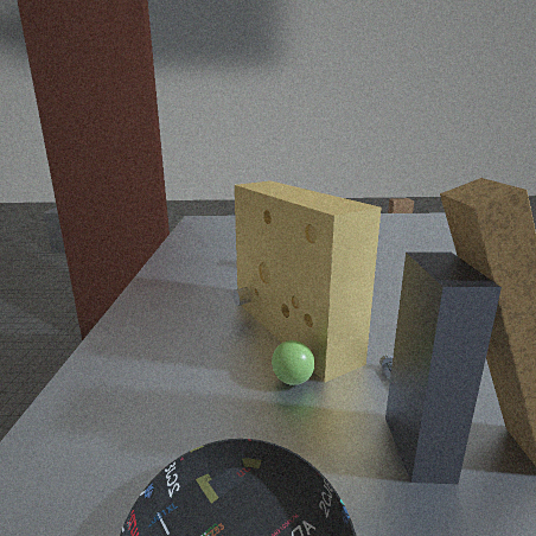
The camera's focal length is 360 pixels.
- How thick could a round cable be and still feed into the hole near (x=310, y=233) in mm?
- 17 mm
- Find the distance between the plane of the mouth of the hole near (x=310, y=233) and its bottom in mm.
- 4 mm
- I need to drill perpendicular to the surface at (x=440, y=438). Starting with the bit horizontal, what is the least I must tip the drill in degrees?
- 0°
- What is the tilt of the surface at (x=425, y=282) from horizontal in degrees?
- 90°
